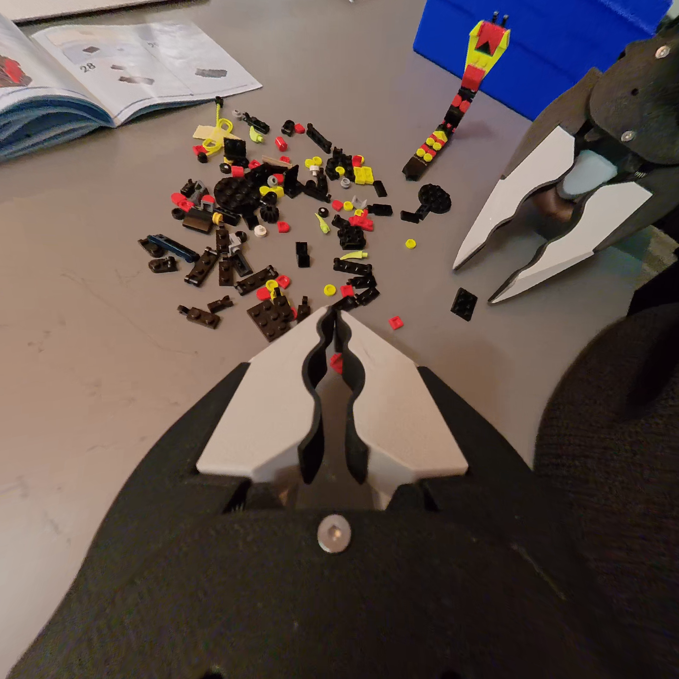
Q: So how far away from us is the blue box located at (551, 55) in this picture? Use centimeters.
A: 31.1 centimeters
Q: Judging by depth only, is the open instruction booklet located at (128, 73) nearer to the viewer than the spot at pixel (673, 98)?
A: nope
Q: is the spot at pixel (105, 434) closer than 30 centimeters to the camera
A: yep
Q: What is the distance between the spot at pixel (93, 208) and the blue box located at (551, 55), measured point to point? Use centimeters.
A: 46.6 centimeters
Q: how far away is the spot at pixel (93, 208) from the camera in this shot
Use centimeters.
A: 17.6 centimeters
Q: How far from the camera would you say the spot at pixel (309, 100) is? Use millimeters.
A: 269 millimeters
